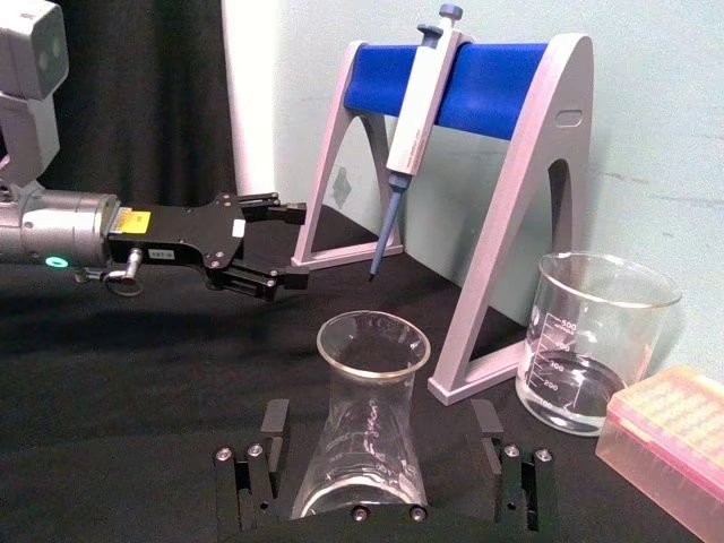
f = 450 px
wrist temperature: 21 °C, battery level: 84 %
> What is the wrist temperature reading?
21 °C
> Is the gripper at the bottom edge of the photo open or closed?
It is open.
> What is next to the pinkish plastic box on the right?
A clear glass beaker with white markings is next to the box.
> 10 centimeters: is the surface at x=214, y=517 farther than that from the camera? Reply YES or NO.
YES
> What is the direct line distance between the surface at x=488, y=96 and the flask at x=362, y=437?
Somewhere around 27.8 centimeters.
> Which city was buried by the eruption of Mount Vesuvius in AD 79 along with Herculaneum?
Pompeii was buried by that eruption.
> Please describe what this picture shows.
A lab bench with a black surface holds a glass flask, a beaker, a pinkish plastic box and a pipette on a blue and grey stand, with a robot arm reaching in from the left.
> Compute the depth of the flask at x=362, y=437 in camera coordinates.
About 18.0 centimeters.
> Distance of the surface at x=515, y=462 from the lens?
Somewhere near 13.3 centimeters.
